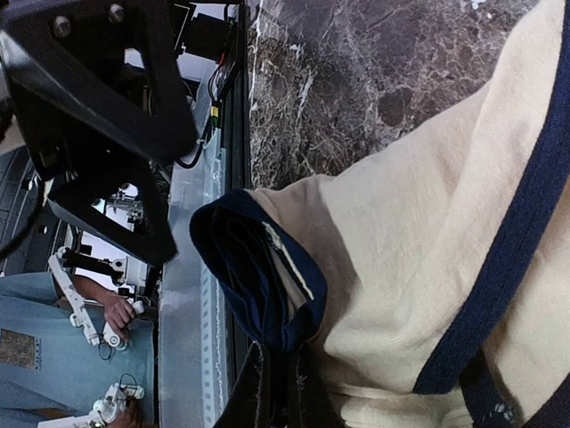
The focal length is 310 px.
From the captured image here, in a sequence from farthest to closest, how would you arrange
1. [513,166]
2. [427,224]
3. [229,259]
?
1. [229,259]
2. [427,224]
3. [513,166]

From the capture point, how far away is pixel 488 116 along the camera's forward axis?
0.201 feet

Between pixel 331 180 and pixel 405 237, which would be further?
pixel 331 180

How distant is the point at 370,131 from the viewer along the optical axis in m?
0.114

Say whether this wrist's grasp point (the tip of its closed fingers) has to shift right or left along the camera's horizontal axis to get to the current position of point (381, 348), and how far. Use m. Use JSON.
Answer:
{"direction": "right", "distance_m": 0.028}

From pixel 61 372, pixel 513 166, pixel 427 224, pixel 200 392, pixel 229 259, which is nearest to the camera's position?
pixel 513 166

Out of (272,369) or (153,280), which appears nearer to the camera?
(272,369)

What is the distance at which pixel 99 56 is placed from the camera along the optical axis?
91 millimetres

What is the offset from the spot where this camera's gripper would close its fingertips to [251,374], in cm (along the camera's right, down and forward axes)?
(-0.7, -1.0, -2.2)

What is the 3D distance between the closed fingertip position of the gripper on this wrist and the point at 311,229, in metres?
0.050

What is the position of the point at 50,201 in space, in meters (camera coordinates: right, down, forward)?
(-0.120, -0.007, 0.131)

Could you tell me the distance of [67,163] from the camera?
146mm

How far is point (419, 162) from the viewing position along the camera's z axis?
82mm

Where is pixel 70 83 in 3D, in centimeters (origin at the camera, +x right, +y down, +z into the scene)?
(-5.9, -3.7, 6.8)

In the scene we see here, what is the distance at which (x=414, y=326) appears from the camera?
6.8cm

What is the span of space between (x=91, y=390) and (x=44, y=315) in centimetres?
29.7

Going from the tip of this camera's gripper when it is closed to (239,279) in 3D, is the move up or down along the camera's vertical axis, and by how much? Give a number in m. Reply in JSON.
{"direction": "up", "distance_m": 0.030}

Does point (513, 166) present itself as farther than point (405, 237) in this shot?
No

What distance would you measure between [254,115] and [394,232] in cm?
19.3

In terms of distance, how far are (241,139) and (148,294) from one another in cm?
82.4

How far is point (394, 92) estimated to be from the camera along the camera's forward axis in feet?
0.340

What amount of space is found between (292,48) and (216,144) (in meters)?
0.177

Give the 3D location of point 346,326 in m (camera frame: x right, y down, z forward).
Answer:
(0.021, 0.035, 0.088)

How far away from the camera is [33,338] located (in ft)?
2.284

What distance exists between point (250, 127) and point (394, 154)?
0.181 m

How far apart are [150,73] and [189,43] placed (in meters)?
0.344

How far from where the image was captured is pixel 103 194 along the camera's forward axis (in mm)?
147
